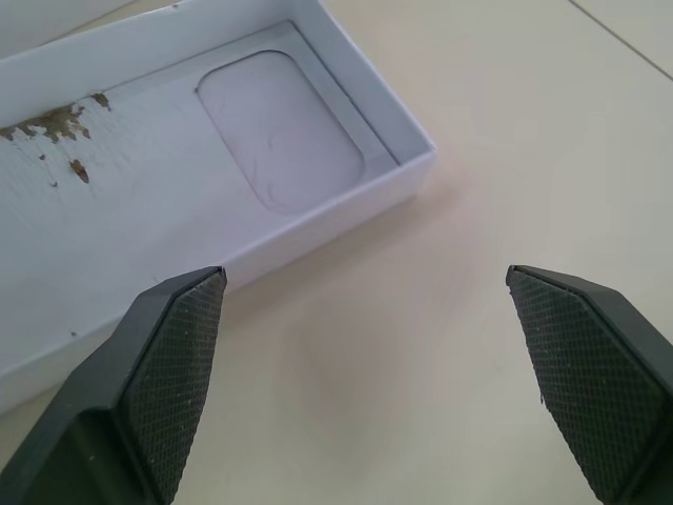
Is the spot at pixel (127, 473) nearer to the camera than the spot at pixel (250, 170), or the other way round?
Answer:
spot at pixel (127, 473)
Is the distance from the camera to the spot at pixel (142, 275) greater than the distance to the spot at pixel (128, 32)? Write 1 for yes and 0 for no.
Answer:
0
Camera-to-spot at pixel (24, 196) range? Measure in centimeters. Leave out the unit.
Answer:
15.5
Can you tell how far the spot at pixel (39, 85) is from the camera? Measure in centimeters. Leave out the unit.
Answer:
17.6
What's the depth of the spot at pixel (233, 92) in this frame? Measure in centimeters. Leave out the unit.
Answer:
18.6
